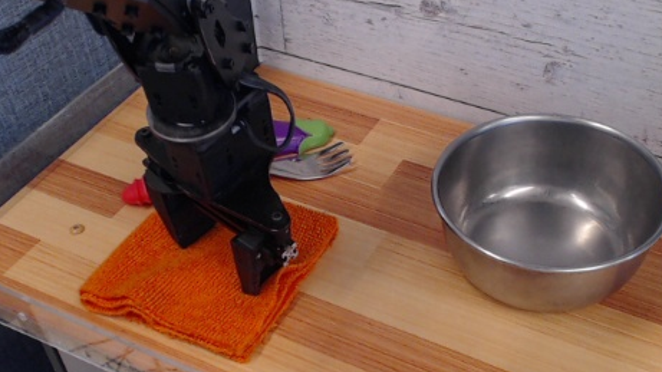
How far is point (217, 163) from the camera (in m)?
0.398
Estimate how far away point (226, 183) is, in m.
0.410
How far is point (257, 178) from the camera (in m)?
0.421
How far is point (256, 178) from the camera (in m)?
0.421
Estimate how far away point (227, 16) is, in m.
0.358
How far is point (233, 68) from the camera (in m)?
0.372
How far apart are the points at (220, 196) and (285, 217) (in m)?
0.034
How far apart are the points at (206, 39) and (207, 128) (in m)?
0.047
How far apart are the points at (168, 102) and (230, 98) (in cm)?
3.0
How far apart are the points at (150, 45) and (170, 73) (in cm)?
1.6
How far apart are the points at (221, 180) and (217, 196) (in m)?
0.008
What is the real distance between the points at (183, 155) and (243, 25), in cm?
6.6
